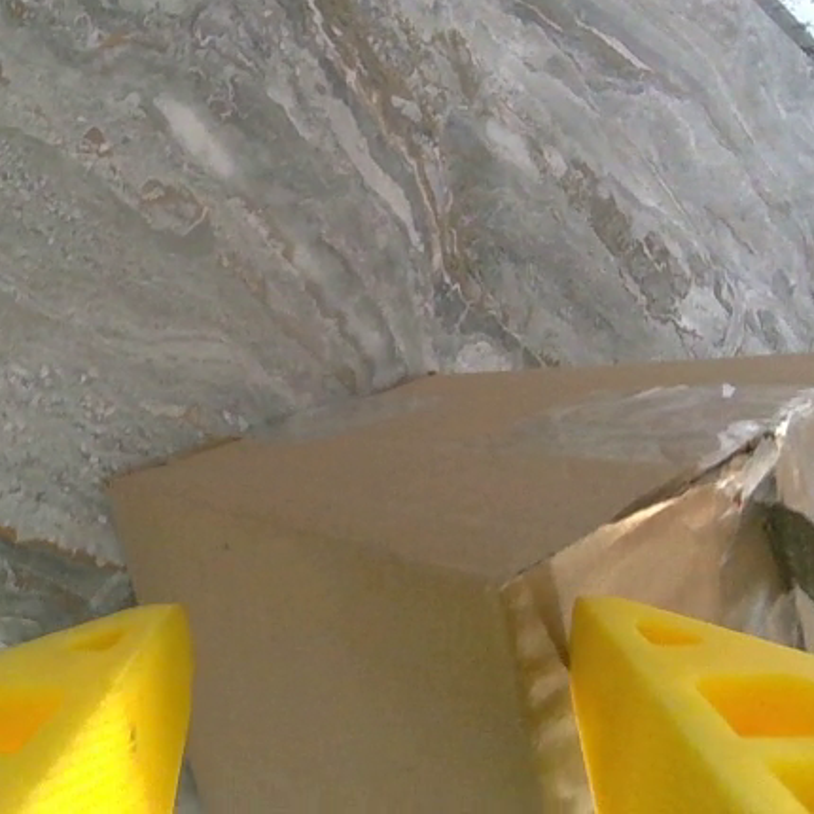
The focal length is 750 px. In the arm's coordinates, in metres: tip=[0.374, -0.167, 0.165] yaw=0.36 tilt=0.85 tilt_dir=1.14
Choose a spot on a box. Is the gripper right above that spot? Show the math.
Box: pixel (379, 559)
Where the gripper would land: (47, 533)
Gap right in the picture ≈ 0.009 m
Gap up in the picture ≈ 0.009 m (measured in the arm's xy plane; from this camera angle, the point appears below the landing spot)
Picture right, in the arm's axes = (cos(yaw), sin(yaw)) = (cos(0.36), sin(0.36)) = (0.936, 0.352)
Picture up, in the arm's axes = (-sin(yaw), cos(yaw)) = (-0.352, 0.936)
Move = gap right × picture right + gap up × picture up = 0.009 × (0.936, 0.352) + 0.009 × (-0.352, 0.936) = (0.005, 0.012) m
Goal = tip + move = (0.374, -0.167) + (0.005, 0.012) = (0.379, -0.155) m
Distance to move = √(0.005² + 0.012²) = 0.013 m
Lined up (within 0.02 m)? 0.013 < 0.02, so yes
